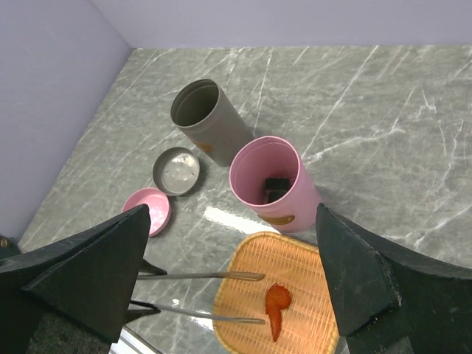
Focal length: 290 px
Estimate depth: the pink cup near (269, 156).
0.464 m

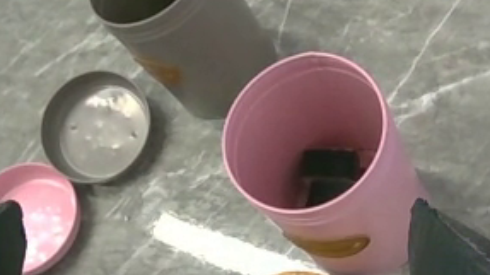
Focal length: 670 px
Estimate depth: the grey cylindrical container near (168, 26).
0.503 m

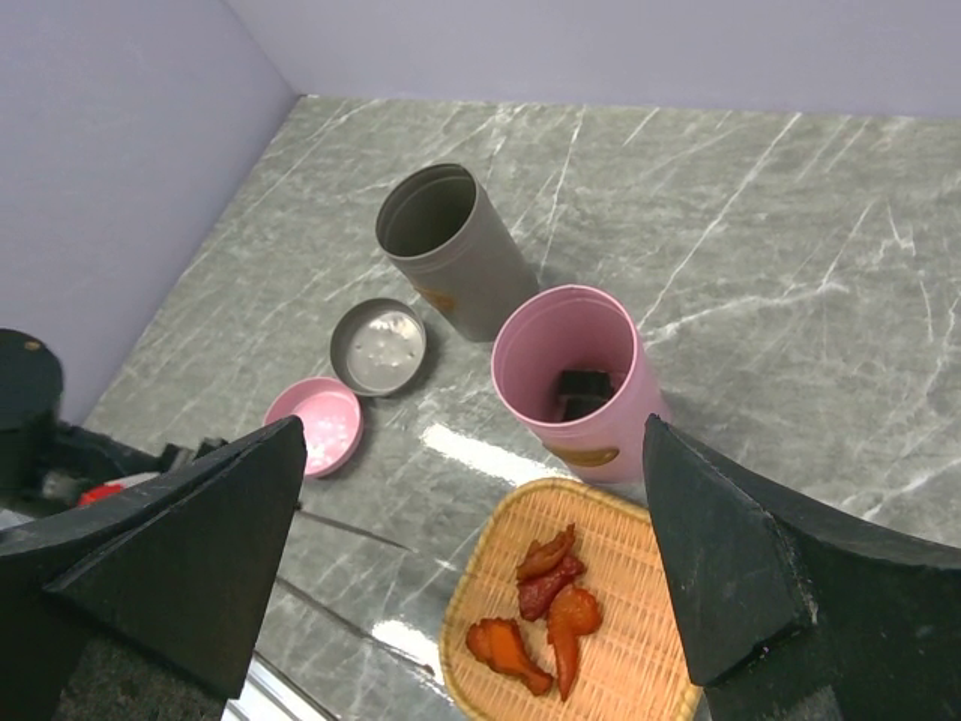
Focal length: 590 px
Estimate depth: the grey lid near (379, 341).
0.663 m

